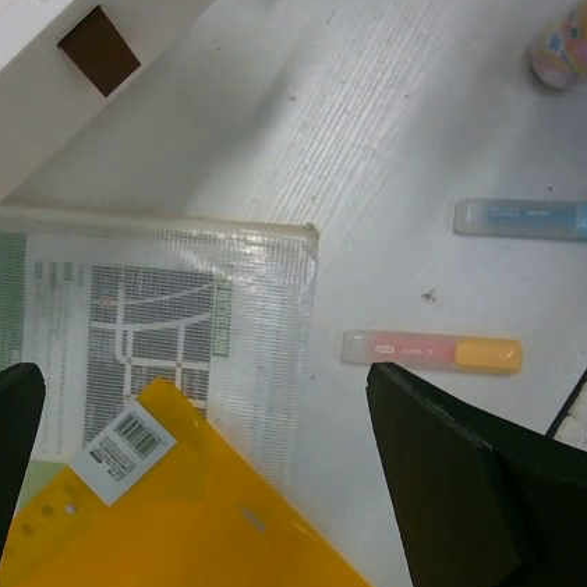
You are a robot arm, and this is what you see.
Q: Relative to the gripper, is the blue marker at <552, 220> on the left?
A: nope
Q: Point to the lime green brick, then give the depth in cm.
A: I don't see any lime green brick in this image.
